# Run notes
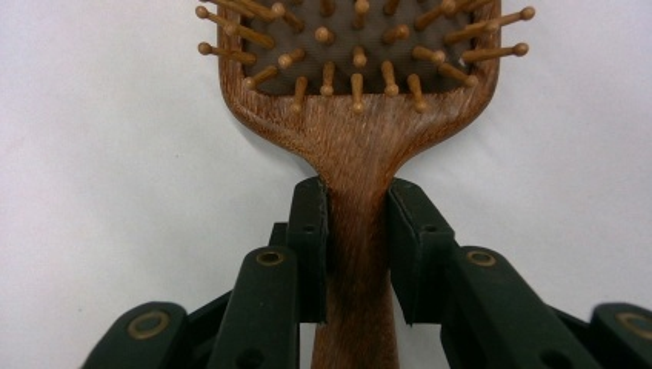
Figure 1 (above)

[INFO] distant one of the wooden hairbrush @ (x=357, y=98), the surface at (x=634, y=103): the surface at (x=634, y=103)
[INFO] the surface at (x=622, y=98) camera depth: 4.7 in
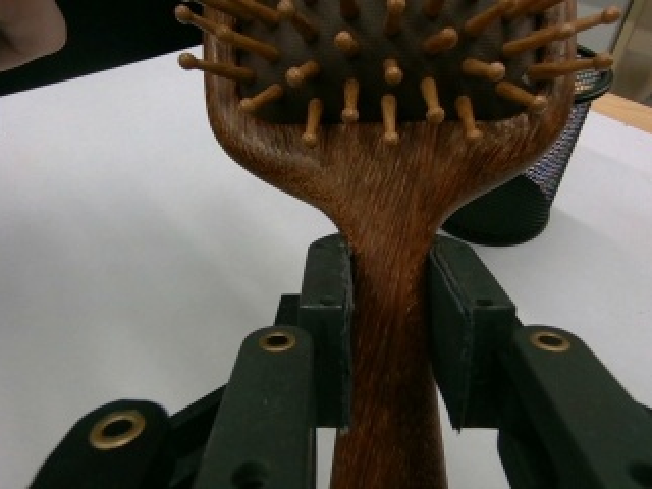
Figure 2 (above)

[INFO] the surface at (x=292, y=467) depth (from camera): 1.8 in
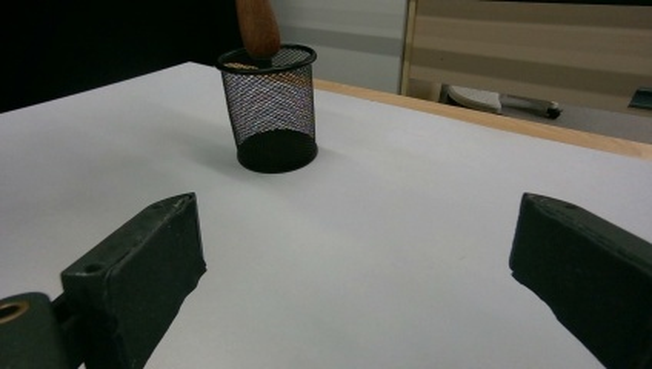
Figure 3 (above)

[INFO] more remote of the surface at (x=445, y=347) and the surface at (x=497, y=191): the surface at (x=497, y=191)
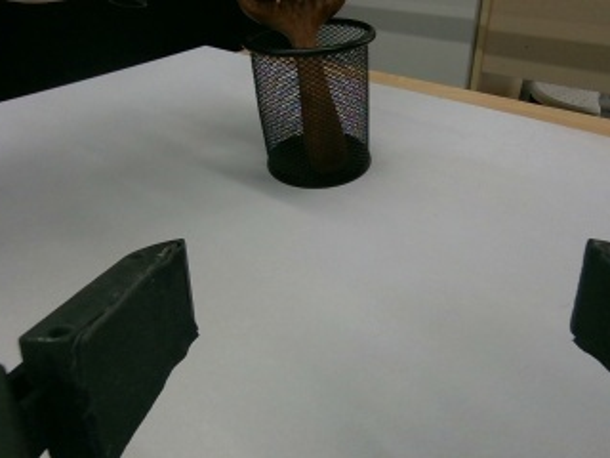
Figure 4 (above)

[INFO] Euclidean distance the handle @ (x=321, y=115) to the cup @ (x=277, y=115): 1.2 in
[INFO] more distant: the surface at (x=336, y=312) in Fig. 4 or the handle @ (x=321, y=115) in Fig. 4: the handle @ (x=321, y=115) in Fig. 4
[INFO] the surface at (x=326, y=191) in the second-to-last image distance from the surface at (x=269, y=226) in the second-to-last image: 2.5 in
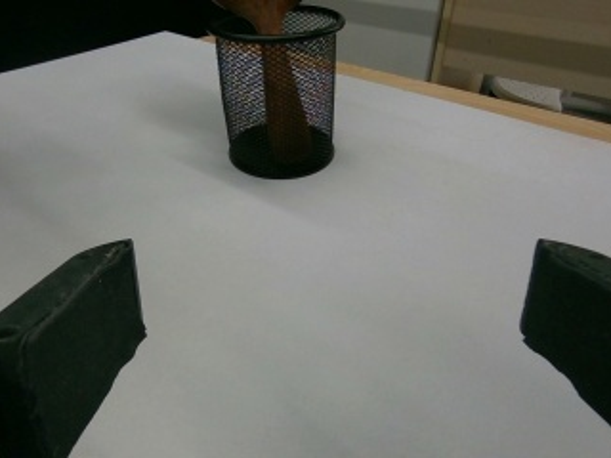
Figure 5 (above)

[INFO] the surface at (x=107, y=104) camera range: 16.2 in
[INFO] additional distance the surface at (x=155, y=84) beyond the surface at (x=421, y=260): 8.6 in
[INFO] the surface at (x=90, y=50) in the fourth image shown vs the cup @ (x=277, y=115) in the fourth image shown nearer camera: the cup @ (x=277, y=115) in the fourth image shown
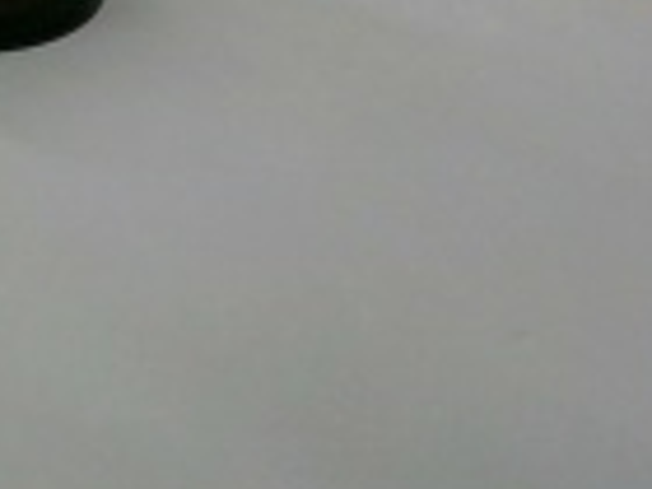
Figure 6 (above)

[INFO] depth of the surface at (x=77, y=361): 8.4 in
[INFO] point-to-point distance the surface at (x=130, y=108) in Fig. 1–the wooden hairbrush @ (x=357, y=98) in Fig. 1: 3.5 in
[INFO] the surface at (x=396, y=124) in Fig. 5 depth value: 14.7 in
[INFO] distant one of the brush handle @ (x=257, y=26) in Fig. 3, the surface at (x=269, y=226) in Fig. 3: the brush handle @ (x=257, y=26) in Fig. 3
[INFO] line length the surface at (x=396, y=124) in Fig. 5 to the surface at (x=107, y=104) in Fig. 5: 11.2 in
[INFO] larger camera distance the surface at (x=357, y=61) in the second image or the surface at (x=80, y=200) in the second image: the surface at (x=80, y=200) in the second image
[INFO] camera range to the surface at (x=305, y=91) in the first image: 3.5 in
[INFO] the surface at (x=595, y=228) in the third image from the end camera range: 9.6 in
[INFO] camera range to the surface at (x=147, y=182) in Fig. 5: 11.7 in
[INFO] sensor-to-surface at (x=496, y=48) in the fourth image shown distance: 51.9 in
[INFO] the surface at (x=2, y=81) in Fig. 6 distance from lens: 11.3 in
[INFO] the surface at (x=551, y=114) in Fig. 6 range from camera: 12.5 in
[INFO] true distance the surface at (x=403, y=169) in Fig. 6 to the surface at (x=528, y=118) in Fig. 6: 2.0 in
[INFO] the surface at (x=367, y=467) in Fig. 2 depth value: 3.3 in
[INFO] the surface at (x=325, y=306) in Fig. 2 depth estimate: 2.8 in
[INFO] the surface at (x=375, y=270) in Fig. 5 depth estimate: 9.0 in
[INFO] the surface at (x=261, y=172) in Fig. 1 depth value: 4.8 in
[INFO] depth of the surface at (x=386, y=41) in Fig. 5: 58.1 in
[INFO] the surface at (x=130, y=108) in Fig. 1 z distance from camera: 4.8 in
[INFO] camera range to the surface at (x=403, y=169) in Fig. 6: 11.2 in
